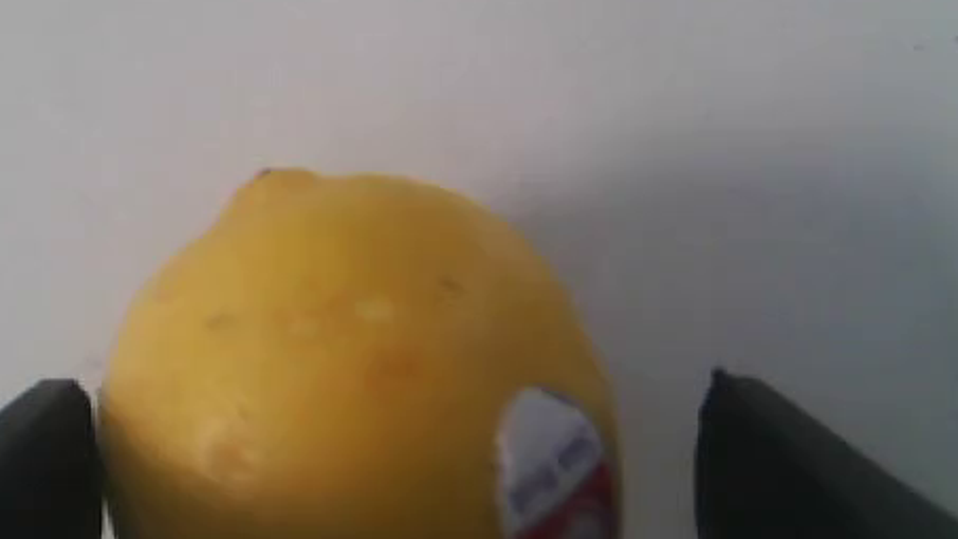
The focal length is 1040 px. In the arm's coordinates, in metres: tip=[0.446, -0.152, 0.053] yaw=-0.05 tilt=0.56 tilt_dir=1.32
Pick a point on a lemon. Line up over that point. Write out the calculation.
Lemon: at (347, 453)
Spot straight below the gripper: (402, 452)
Error right in the picture ≈ -0.009 m
Error up in the picture ≈ 0.003 m
Picture right, in the arm's axes = (cos(yaw), sin(yaw)) = (cos(-0.05), sin(-0.05)) = (0.999, -0.050)
Picture up, in the arm's axes = (-sin(yaw), cos(yaw)) = (0.050, 0.999)
Move = error right × picture right + error up × picture up = -0.009 × (0.999, -0.050) + 0.003 × (0.050, 0.999) = (-0.009, 0.003) m
Target = tip + move = (0.446, -0.152) + (-0.009, 0.003) = (0.437, -0.149) m
Distance to move = √((-0.009)² + 0.003²) = 0.009 m
Lined up already (within 0.02 m)? 0.009 < 0.02, so yes
